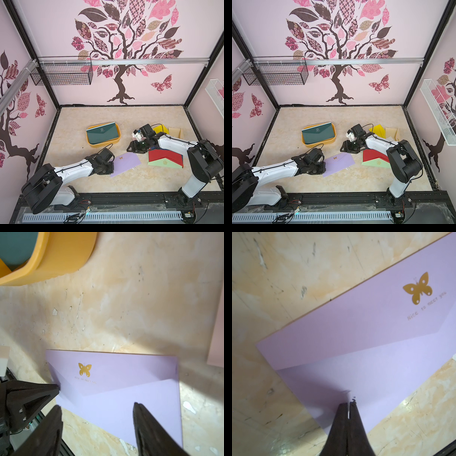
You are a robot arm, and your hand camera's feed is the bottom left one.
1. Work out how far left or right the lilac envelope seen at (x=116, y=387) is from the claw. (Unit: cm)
2.2 cm right
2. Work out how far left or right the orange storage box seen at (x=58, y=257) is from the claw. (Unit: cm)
3.6 cm left
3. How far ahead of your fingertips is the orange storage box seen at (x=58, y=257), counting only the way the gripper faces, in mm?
68 mm
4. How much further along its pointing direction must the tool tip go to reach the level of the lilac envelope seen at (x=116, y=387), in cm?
5.2 cm
